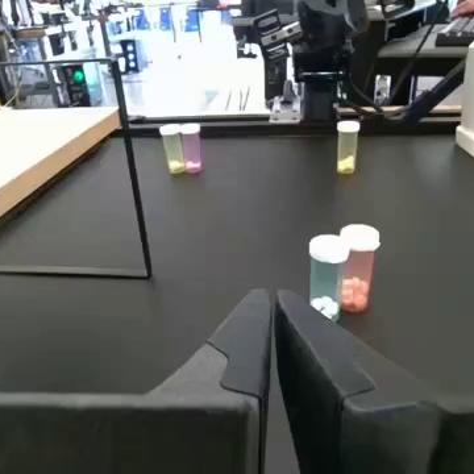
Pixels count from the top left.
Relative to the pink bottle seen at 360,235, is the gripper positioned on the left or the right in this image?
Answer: left
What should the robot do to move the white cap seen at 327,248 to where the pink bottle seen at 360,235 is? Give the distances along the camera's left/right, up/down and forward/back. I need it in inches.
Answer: right: 1.0 inches, up: 0.4 inches and forward: 0.5 inches
